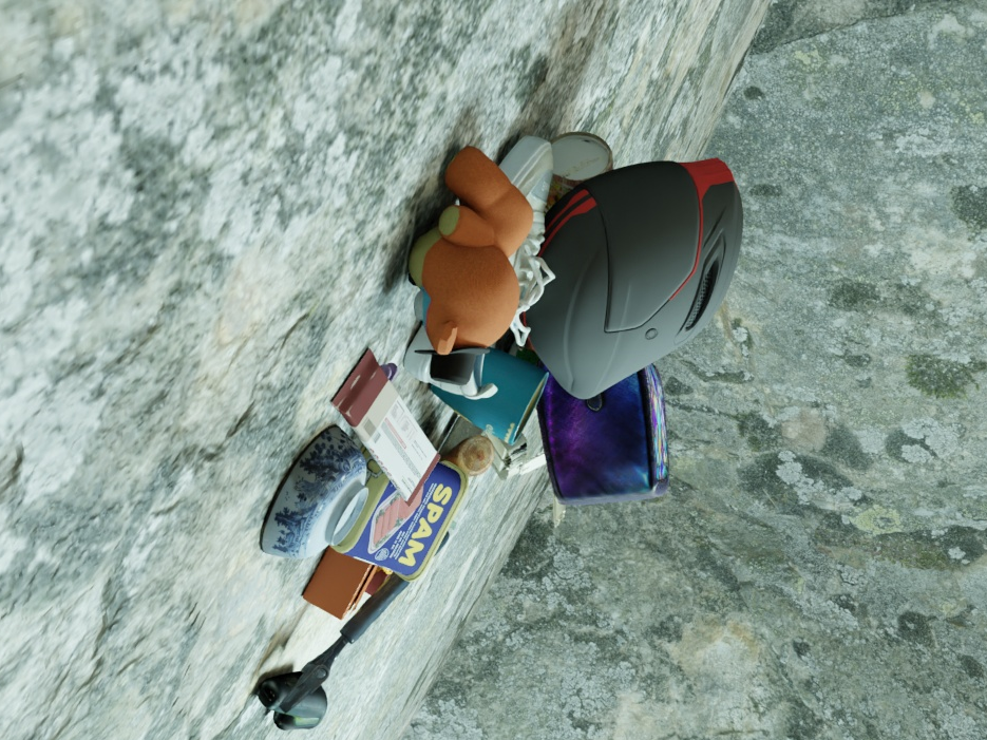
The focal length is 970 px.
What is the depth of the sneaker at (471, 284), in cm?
87.1
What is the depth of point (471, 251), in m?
0.695
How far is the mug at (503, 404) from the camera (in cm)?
102.0
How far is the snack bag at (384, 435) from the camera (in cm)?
79.9
